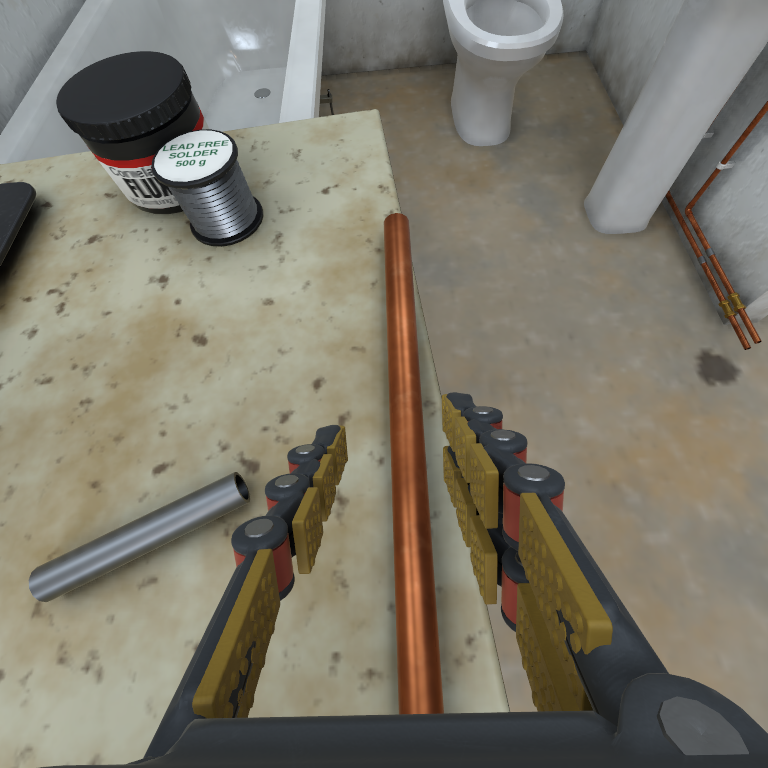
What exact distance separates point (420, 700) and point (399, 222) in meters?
0.308

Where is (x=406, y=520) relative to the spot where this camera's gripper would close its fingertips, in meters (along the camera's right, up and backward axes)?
(0.008, -0.043, -0.047)

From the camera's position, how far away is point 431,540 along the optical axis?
0.705ft

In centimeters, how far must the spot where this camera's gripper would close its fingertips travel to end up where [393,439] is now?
7.1

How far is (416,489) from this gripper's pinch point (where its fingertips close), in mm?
63

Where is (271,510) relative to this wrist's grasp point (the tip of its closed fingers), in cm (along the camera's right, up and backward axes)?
(-4.0, -0.8, 4.4)

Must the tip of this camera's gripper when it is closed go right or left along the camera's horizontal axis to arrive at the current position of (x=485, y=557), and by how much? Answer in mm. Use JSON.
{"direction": "right", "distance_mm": 25}

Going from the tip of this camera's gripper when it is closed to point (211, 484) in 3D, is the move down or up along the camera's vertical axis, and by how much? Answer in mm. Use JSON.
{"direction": "down", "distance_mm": 29}

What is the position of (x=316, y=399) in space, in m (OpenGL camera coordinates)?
(-0.048, -0.011, -0.272)

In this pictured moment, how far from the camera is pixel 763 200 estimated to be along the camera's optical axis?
3.304 ft

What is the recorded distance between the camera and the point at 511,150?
155.5 cm

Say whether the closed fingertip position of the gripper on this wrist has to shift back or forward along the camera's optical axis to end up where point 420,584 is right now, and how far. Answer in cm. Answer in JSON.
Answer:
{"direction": "forward", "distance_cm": 3.3}

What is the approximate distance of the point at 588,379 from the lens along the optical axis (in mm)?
1105

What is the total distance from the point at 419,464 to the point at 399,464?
0.47 inches

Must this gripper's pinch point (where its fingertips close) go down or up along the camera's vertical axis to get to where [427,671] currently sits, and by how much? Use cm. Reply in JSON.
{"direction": "down", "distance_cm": 10.5}

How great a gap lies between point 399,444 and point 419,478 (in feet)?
0.076

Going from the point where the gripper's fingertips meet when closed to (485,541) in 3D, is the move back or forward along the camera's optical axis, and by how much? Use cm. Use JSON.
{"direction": "back", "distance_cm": 5.0}

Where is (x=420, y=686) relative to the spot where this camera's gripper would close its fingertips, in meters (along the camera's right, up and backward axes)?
(0.013, -0.110, -0.015)

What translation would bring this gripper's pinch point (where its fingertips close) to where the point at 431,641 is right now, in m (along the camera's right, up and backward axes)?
(0.019, -0.095, -0.024)

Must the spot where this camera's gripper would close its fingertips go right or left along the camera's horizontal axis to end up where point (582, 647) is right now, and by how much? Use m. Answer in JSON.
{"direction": "right", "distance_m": 0.026}
